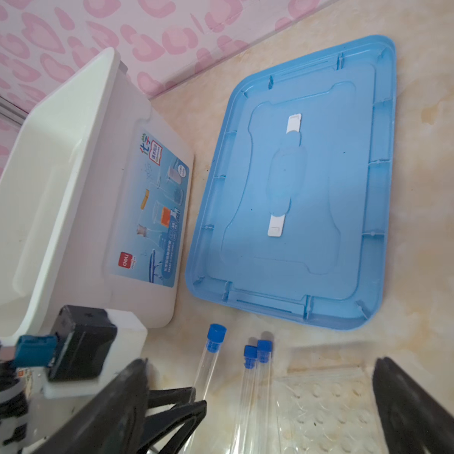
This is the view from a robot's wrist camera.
Lining my fingers up with the blue lid at (290, 243) takes a sideways move of 3.9 centimetres to the right.
The approach-axis offset between the TCP and the blue lid at (290, 243) is 19.4 centimetres.
